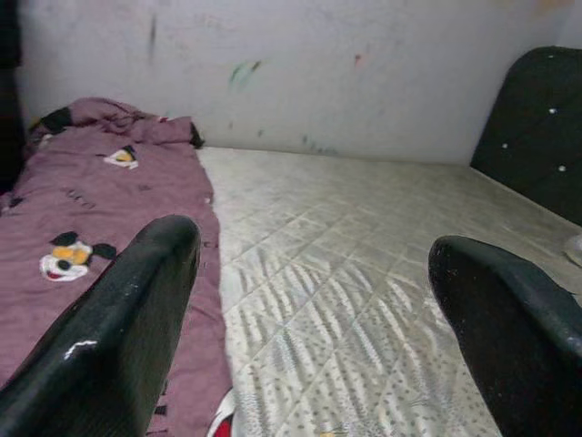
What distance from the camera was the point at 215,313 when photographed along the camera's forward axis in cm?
58.5

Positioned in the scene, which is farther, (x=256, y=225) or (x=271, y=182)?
(x=271, y=182)

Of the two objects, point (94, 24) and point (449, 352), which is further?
point (94, 24)

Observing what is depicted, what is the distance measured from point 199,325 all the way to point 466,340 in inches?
20.57

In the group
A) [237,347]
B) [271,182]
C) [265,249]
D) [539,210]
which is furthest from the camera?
[539,210]

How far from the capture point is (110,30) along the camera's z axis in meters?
1.126

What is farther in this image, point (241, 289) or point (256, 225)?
point (256, 225)

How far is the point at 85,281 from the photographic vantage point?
61.0cm

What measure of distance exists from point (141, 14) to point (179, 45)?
134mm

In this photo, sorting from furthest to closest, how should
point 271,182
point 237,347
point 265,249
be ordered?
point 271,182 > point 265,249 > point 237,347

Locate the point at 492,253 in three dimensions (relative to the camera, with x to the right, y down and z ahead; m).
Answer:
(0.044, 0.008, 0.080)

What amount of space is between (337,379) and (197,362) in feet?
0.682

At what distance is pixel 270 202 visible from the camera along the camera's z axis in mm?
1032

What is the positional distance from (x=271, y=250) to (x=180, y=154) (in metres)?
0.508

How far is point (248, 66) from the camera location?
1288 millimetres

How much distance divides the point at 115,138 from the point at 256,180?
1.440 feet

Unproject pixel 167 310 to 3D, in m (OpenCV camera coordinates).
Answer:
(-0.027, 0.021, 0.079)

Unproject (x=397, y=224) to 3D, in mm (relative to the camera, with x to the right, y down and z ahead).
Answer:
(301, 25, 1051)

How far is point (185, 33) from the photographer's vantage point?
3.898 feet

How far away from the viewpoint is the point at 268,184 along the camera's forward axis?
114.1 centimetres

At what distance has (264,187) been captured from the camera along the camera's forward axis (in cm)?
112.0

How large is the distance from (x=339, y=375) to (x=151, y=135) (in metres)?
0.956

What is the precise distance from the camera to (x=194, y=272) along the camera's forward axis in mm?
101
